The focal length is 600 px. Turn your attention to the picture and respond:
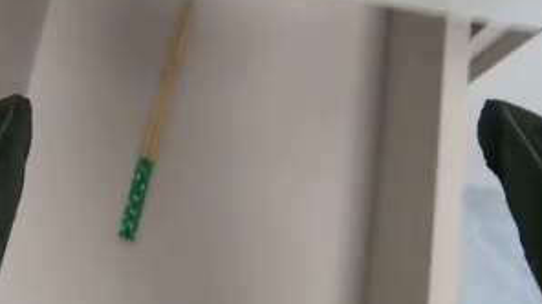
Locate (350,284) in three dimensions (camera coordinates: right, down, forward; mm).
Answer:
(67, 113, 525)

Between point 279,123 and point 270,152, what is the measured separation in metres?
0.029

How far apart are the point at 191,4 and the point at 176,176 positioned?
16.2 centimetres

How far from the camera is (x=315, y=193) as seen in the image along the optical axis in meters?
0.545

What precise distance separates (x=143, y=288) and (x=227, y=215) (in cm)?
9.5

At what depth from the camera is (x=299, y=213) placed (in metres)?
0.538

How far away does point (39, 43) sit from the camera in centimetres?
51.8

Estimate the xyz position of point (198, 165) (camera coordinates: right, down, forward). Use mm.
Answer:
(-65, 12, 534)

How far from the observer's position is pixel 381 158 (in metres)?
0.546

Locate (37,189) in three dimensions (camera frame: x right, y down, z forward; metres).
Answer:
(-0.202, 0.033, 0.503)

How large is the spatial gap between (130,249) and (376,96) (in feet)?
0.867

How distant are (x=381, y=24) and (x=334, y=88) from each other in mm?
79

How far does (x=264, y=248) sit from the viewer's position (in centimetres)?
52.5

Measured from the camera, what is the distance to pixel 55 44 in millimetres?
524

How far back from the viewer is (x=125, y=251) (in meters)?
0.505

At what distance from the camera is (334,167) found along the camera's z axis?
1.816 ft

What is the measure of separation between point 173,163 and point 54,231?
0.117 metres

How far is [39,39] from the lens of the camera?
0.516 metres
